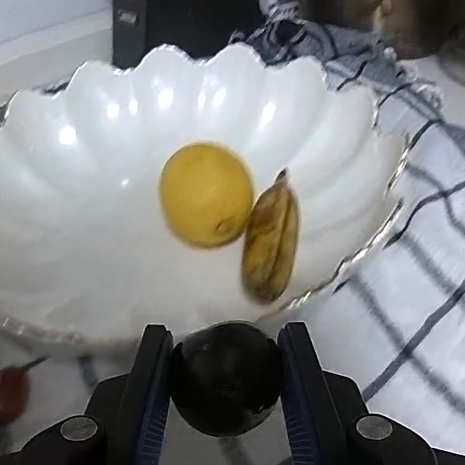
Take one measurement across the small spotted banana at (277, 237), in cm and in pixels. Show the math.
True size ≈ 2.9 cm
Opposite edges: (244, 233), (298, 240)
Size in the image = √((298 - 244)² + (240 - 233)²) = 54 px
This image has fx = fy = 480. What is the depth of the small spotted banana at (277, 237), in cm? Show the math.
Depth = focal length · true size / size in the image = 480 · 2.9 / 54 = 25.8 cm
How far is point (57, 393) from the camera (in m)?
0.22
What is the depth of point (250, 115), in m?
0.36
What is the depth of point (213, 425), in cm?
10.9
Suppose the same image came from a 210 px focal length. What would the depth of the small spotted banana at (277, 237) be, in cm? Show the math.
Depth = focal length · true size / size in the image = 210 · 2.9 / 54 = 11.3 cm
